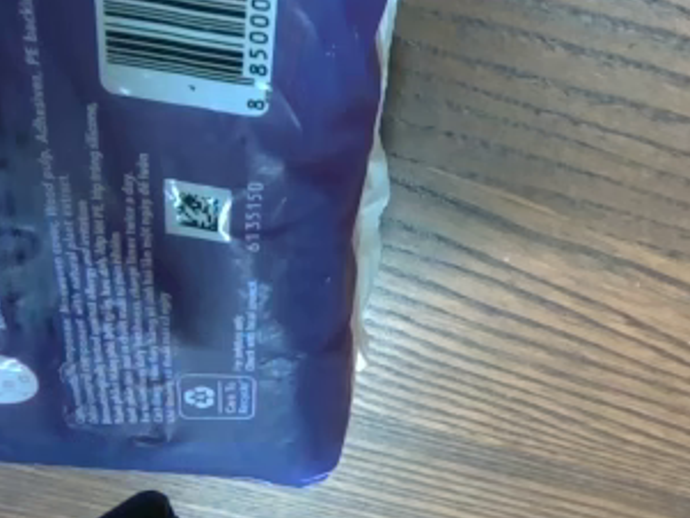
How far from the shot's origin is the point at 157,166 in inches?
3.71

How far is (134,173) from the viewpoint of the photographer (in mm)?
95

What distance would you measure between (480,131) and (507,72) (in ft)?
0.045

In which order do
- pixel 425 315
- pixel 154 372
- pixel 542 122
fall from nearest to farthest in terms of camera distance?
pixel 154 372
pixel 542 122
pixel 425 315

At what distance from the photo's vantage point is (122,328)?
0.356 ft

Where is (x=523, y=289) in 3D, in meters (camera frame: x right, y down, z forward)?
(0.043, 0.007, 0.173)

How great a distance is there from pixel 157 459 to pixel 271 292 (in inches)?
1.58

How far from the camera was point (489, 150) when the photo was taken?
15.4 cm

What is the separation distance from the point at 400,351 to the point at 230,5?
0.384 feet

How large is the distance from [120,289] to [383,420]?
0.360 ft

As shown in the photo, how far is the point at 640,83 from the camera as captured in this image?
143mm

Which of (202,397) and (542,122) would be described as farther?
(542,122)

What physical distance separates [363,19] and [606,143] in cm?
8.1

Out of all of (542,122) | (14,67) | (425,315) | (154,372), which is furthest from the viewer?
(425,315)

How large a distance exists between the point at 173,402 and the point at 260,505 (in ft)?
0.372

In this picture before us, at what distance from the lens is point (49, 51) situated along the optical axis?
8.6 cm

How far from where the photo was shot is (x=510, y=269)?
0.557ft

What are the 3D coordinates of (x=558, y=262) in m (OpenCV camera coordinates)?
(0.050, 0.001, 0.168)

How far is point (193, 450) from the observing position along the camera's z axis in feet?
0.411

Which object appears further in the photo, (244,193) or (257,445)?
(257,445)

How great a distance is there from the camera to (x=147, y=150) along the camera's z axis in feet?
0.305

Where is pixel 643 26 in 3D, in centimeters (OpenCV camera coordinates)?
(5.7, -4.5, 13.7)
